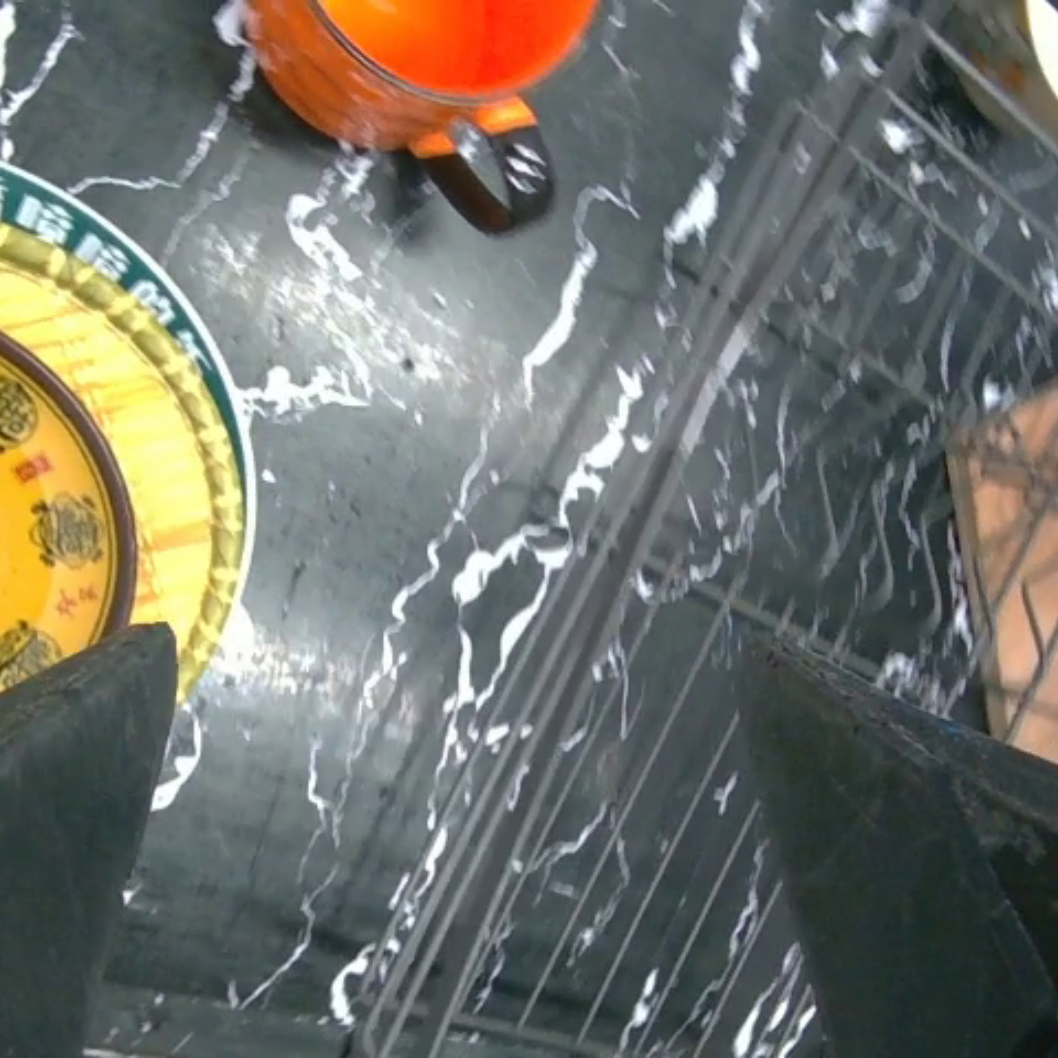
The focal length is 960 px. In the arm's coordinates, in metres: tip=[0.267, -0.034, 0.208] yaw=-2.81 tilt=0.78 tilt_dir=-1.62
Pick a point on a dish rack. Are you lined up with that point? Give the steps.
Dish rack: pixel (638, 935)
Spot straight below the gripper: (263, 504)
Error right in the picture ≈ 0.157 m
Error up in the picture ≈ -0.197 m
Picture right, in the arm's axes = (cos(yaw), sin(yaw)) = (cos(-2.81), sin(-2.81)) = (-0.946, -0.326)
Picture up, in the arm's axes = (-sin(yaw), cos(yaw)) = (0.326, -0.946)
Move = error right · picture right + error up · picture up = 0.157 · (-0.946, -0.326) + (-0.197) · (0.326, -0.946) = (-0.213, 0.135) m
Target = tip + move = (0.267, -0.034) + (-0.213, 0.135) = (0.054, 0.101) m
Distance to move = √((-0.213)² + 0.135²) = 0.252 m
Lined up (within 0.02 m)? 0.252 ≥ 0.02, so no
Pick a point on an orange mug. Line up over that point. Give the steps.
Orange mug: pixel (344, 54)
Spot straight below the gripper: (263, 504)
Error right in the picture ≈ 0.012 m
Error up in the picture ≈ 0.123 m
Picture right, in the arm's axes = (cos(yaw), sin(yaw)) = (cos(-2.81), sin(-2.81)) = (-0.946, -0.326)
Picture up, in the arm's axes = (-sin(yaw), cos(yaw)) = (0.326, -0.946)
Move = error right · picture right + error up · picture up = 0.012 · (-0.946, -0.326) + 0.123 · (0.326, -0.946) = (0.029, -0.120) m
Target = tip + move = (0.267, -0.034) + (0.029, -0.120) = (0.296, -0.154) m
Distance to move = √(0.029² + (-0.120)²) = 0.123 m
Lined up already (within 0.02 m)? 0.123 ≥ 0.02, so no
